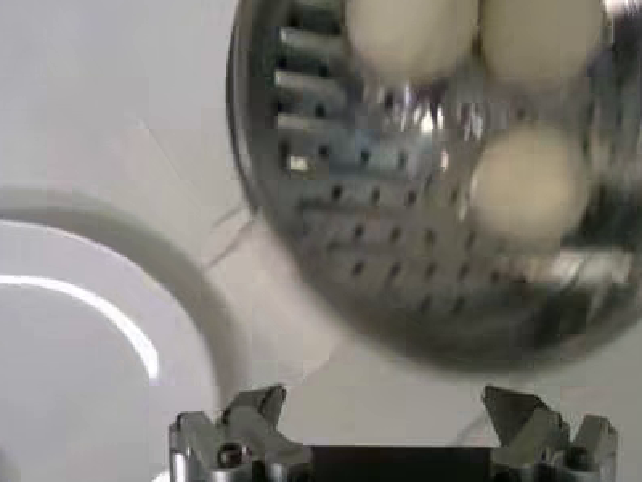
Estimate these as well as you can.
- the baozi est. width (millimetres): 71
